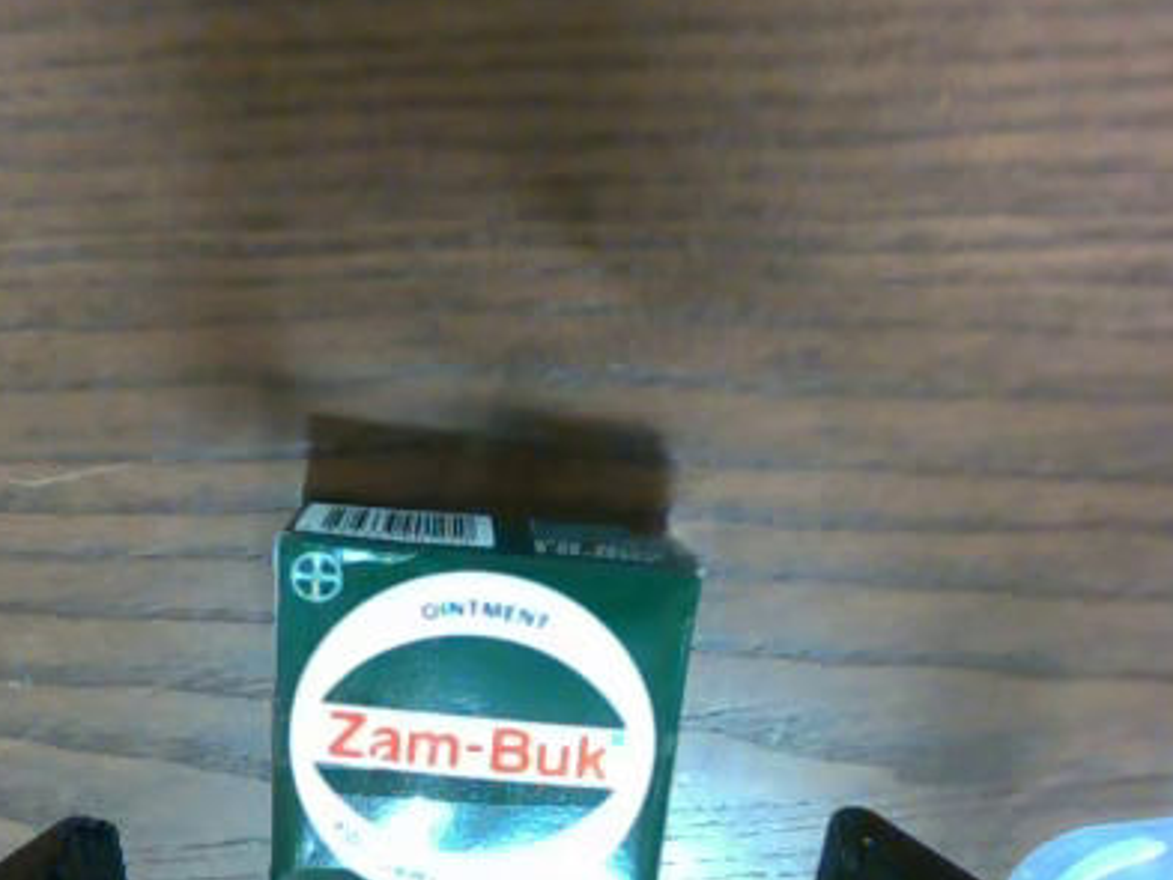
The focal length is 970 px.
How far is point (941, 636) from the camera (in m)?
0.168
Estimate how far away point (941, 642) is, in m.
0.169
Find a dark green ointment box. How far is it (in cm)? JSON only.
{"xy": [482, 633], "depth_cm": 14.0}
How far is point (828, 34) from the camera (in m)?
0.147
